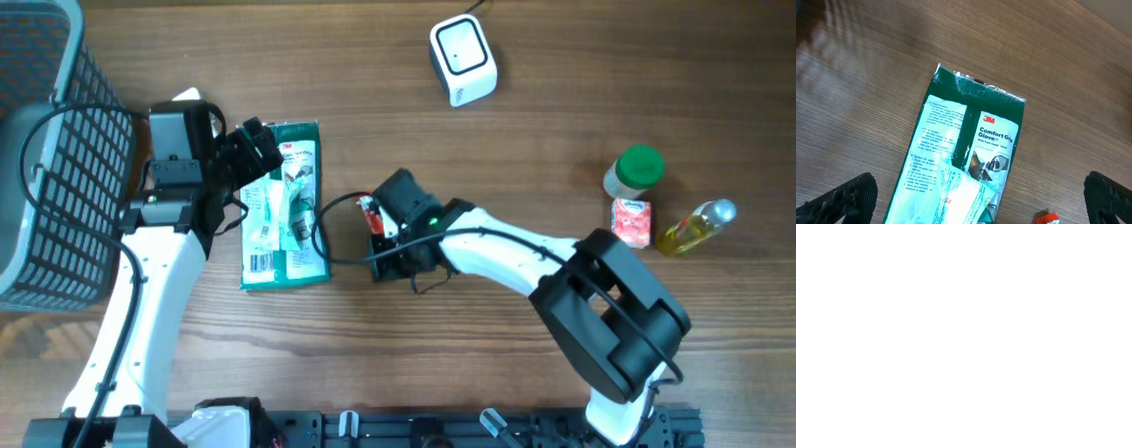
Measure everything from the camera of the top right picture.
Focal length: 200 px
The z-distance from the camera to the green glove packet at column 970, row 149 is 10 in.
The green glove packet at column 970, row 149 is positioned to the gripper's left.
